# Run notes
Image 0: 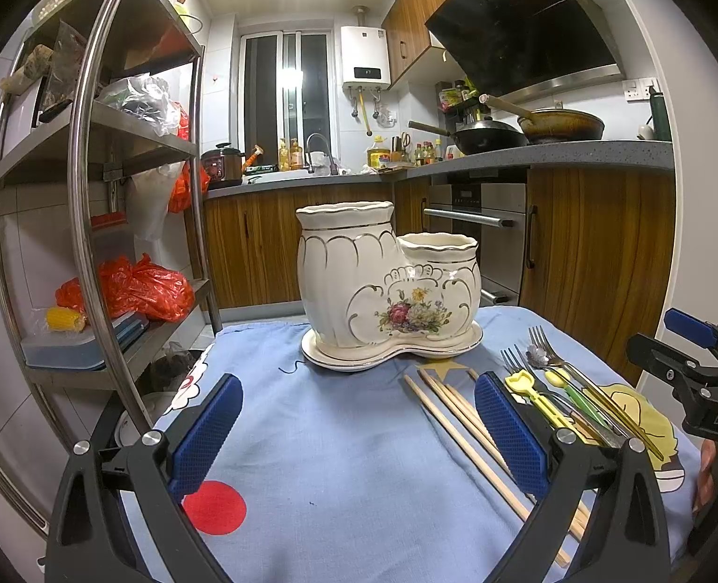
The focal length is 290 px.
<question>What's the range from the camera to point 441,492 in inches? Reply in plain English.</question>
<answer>From the lens, point 441,492 is about 5.3 inches away.</answer>
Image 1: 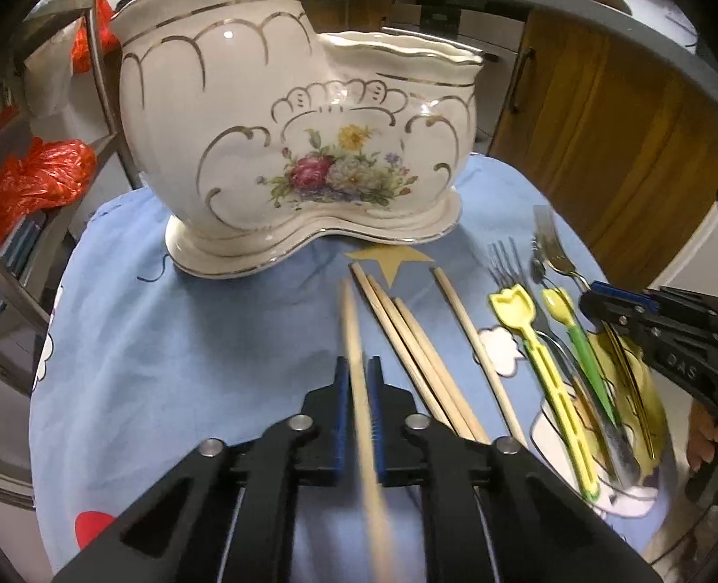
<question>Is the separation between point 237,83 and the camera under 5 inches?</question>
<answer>yes</answer>
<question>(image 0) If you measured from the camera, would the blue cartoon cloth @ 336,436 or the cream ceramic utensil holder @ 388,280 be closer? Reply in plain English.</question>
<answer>Looking at the blue cartoon cloth @ 336,436 and the cream ceramic utensil holder @ 388,280, the camera sits closer to the blue cartoon cloth.</answer>
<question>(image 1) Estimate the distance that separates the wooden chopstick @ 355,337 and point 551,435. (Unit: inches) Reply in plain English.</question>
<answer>Straight-line distance, the wooden chopstick @ 355,337 to point 551,435: 4.6 inches.</answer>
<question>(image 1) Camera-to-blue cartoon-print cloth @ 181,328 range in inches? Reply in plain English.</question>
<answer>The blue cartoon-print cloth @ 181,328 sits 5.0 inches from the camera.</answer>
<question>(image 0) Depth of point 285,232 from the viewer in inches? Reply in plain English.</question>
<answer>The depth of point 285,232 is 59.9 inches.</answer>
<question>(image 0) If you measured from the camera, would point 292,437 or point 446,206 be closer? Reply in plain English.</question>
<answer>Looking at point 292,437 and point 446,206, the camera sits closer to point 292,437.</answer>
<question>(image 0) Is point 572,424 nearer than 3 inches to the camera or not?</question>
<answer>no</answer>
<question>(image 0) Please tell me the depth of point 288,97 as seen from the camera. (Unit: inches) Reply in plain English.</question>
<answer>Looking through the camera, point 288,97 is about 72.8 inches away.</answer>
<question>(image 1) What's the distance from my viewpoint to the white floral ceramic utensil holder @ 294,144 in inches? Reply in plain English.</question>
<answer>Seen from the camera, the white floral ceramic utensil holder @ 294,144 lies at a depth of 3.8 inches.</answer>
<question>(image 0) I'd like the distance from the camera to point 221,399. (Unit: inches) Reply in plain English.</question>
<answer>Point 221,399 sits 3.6 inches from the camera.</answer>
